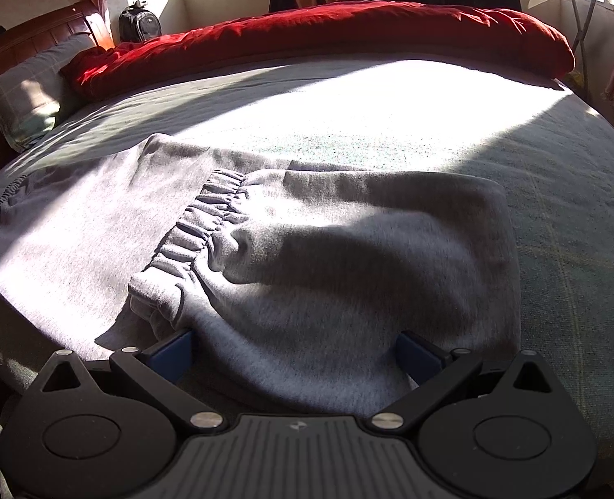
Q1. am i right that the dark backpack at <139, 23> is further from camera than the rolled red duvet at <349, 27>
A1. yep

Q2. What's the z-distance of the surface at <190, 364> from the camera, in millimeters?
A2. It's about 127 mm away.

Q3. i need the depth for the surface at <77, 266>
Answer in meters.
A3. About 0.209 m.

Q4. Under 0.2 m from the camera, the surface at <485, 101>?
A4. nope

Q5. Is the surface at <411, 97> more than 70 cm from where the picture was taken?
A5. nope

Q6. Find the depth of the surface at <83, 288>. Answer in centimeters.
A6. It's 19.1 cm away.

